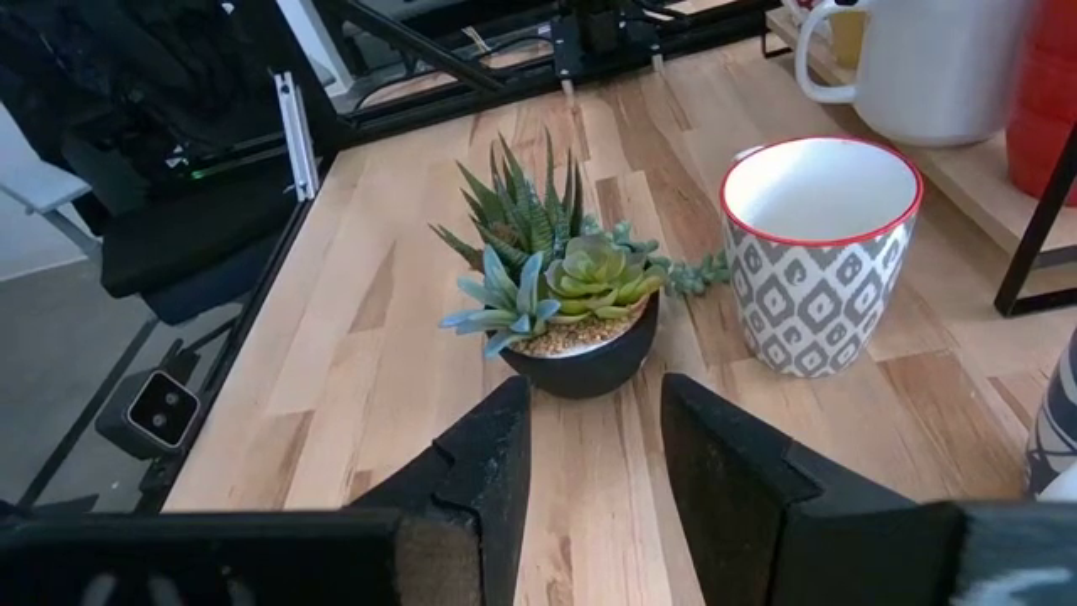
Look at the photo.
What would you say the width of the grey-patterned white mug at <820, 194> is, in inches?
3.0 inches
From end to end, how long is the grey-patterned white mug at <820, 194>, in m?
0.122 meters or so.
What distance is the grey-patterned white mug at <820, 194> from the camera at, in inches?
I'd say 11.1 inches.
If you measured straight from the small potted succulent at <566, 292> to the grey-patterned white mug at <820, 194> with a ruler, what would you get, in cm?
Estimated: 14.1 centimeters.
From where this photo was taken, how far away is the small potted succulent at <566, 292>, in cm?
The small potted succulent at <566, 292> sits about 28.2 centimeters away.
